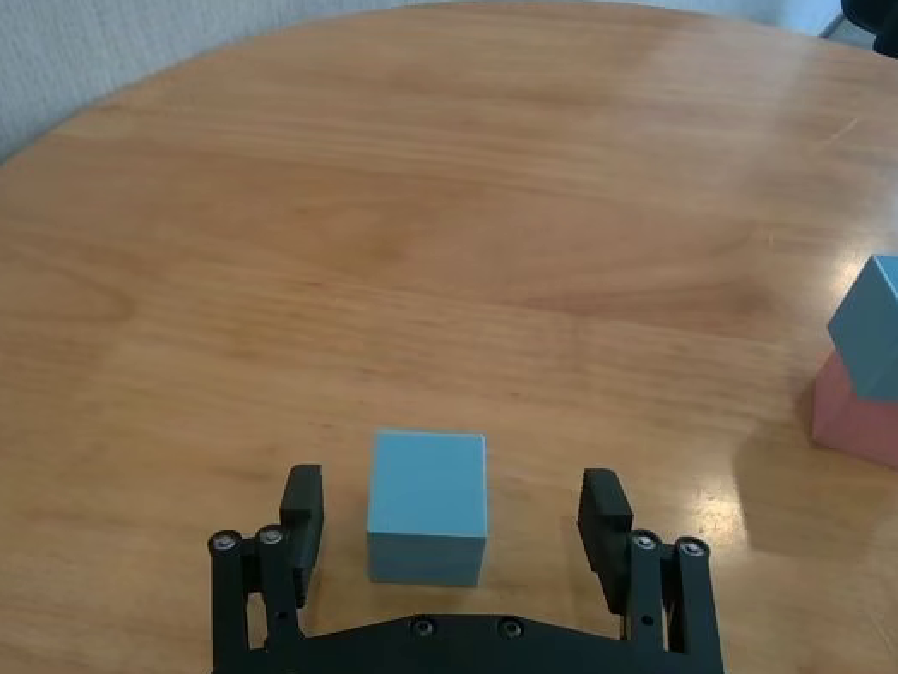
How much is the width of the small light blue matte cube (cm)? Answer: Probably around 3.0 centimeters.
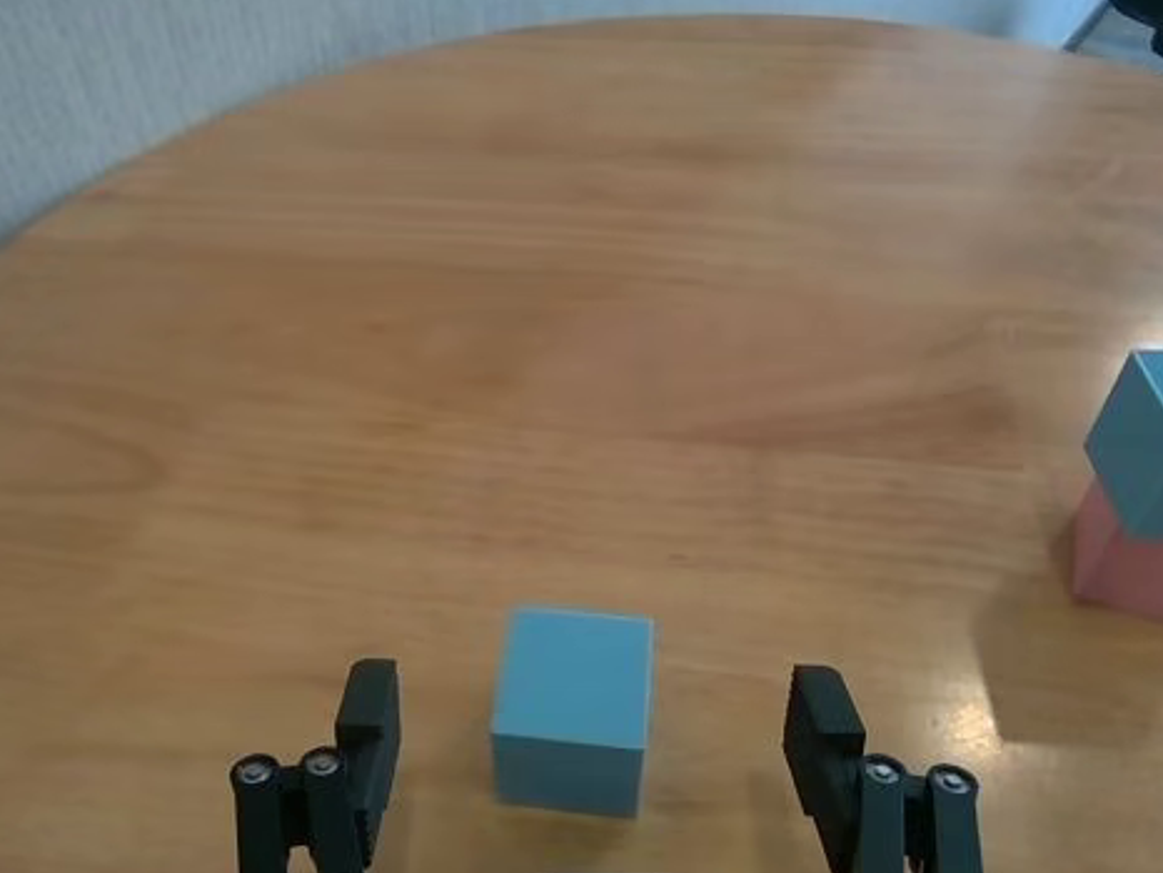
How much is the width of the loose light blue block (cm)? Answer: Probably around 3.0 centimeters.
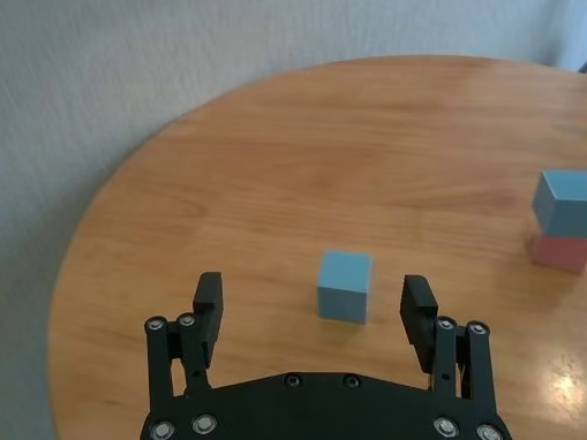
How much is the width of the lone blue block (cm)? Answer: Probably around 3.1 centimeters.
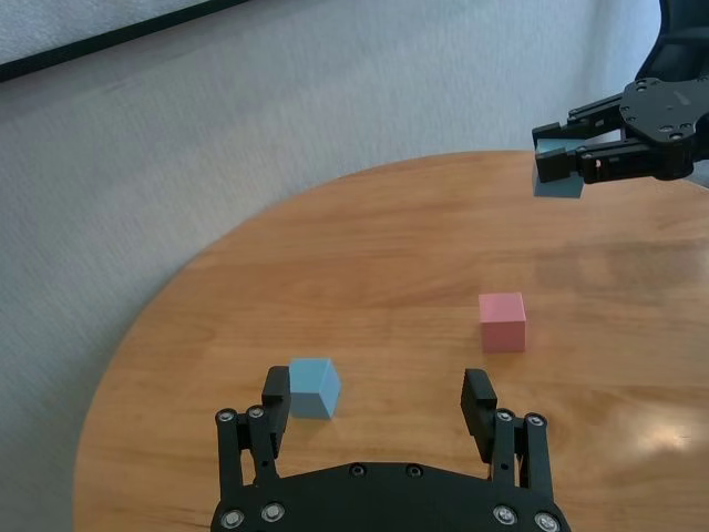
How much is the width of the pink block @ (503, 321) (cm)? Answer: Probably around 3.0 centimeters.
